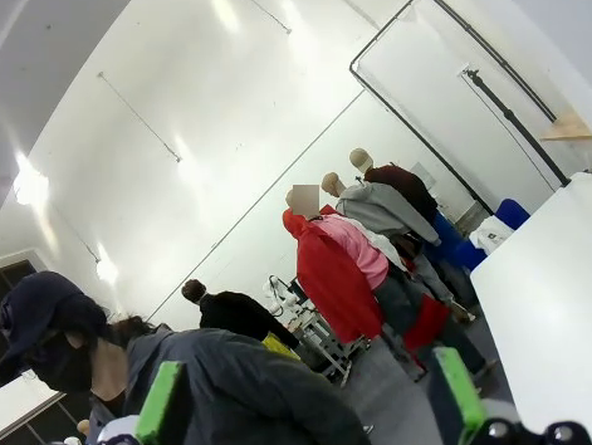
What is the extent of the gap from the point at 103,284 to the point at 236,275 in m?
2.104

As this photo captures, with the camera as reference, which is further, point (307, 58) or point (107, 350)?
point (307, 58)

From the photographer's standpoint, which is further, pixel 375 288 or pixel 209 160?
pixel 209 160

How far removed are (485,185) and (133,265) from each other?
4678 millimetres

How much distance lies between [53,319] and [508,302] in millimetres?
1113

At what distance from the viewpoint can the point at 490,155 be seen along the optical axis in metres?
3.302

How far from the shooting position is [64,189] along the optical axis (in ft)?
19.458

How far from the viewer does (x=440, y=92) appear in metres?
3.326

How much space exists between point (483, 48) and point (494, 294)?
2.656 meters

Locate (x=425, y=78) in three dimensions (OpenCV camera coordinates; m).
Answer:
(1.015, -1.132, 3.338)

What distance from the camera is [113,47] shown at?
5.400 m

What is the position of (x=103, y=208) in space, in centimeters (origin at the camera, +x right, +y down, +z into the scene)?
(-266.4, -21.1, 589.6)

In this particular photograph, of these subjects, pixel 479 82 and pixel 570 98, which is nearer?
pixel 570 98

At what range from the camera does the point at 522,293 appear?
1105mm

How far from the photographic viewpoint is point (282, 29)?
16.659 ft

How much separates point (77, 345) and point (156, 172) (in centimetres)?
515.1

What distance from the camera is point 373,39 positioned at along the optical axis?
11.079 ft

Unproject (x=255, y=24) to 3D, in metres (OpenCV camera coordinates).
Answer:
(-0.480, -2.391, 5.101)

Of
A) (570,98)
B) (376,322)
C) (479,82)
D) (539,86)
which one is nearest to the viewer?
(570,98)

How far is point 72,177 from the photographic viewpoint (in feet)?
19.282

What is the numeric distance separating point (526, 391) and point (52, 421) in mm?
7906

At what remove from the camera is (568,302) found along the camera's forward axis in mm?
877

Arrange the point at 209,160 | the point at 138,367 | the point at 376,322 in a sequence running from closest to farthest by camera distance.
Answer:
the point at 138,367, the point at 376,322, the point at 209,160
